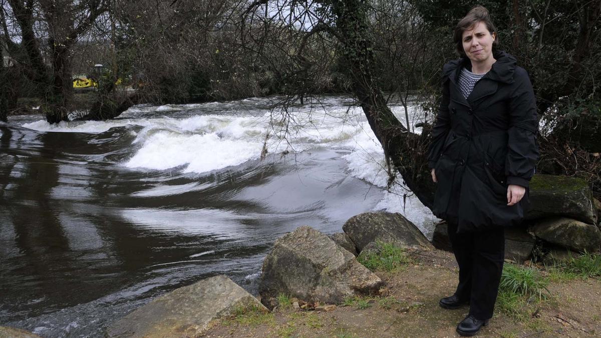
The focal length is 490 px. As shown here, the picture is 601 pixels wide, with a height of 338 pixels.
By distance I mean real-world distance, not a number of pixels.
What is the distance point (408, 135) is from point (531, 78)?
72.3 inches

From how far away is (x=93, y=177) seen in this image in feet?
38.0

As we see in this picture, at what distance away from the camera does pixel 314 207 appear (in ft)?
30.7

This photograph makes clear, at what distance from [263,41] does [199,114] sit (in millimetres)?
14648

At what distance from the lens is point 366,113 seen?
793 cm

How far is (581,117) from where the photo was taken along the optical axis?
6234mm

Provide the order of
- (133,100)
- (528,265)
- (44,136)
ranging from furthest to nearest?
(133,100), (44,136), (528,265)

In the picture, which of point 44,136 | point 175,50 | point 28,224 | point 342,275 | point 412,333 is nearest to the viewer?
point 412,333

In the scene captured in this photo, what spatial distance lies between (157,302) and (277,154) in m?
8.38

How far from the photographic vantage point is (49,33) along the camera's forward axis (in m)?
14.3

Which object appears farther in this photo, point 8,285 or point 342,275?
point 8,285

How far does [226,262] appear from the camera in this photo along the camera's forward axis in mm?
6426

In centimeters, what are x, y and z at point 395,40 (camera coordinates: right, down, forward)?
(158, -213, 805)

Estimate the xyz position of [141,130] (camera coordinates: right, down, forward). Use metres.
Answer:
(-5.73, -1.37, 17.47)

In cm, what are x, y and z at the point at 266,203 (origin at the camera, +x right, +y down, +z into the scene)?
(-68, 68, 960)

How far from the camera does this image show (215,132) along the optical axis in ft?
57.4

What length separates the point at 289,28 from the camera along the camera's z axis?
761 cm

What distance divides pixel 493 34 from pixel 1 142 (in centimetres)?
1646

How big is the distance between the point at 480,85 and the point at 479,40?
0.27m

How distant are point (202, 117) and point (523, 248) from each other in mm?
16666

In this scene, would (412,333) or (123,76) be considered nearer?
(412,333)

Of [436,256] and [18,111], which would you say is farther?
[18,111]

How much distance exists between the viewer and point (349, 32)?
7410mm
